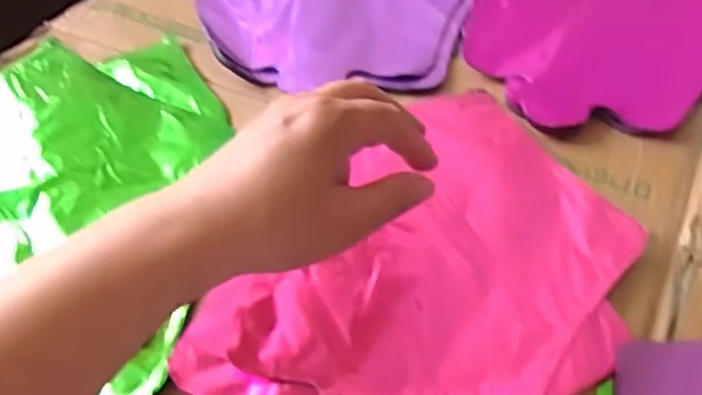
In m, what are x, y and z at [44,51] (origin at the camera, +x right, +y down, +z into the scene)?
(-0.214, -0.102, 0.535)

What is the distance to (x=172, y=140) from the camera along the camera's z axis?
0.469 metres

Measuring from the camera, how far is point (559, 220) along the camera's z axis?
41.0 centimetres

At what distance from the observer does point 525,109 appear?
0.466 metres

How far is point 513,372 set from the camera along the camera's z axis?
1.162 ft

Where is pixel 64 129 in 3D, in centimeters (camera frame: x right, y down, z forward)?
(-18.5, -4.3, 48.7)

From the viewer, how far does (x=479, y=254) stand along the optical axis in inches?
15.84

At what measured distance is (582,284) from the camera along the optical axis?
0.382 metres

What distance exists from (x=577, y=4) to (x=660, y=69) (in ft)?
0.284

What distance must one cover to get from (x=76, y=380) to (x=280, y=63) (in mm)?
288

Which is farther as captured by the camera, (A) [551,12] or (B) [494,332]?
(A) [551,12]

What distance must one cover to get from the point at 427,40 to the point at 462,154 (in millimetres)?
117

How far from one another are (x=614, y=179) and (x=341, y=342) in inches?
8.30

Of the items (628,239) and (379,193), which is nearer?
(379,193)

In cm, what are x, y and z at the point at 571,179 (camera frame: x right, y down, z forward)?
(14.2, -1.1, 42.9)

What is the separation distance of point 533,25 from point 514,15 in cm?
1.9

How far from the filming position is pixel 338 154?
310mm

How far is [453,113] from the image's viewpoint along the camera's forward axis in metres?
0.472

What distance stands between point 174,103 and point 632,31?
332mm

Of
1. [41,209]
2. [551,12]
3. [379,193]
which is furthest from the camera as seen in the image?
[551,12]

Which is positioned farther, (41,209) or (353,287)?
(41,209)

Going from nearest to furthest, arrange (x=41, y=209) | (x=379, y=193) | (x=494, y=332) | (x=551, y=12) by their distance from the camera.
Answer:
(x=379, y=193), (x=494, y=332), (x=41, y=209), (x=551, y=12)

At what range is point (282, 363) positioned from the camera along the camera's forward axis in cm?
36.3
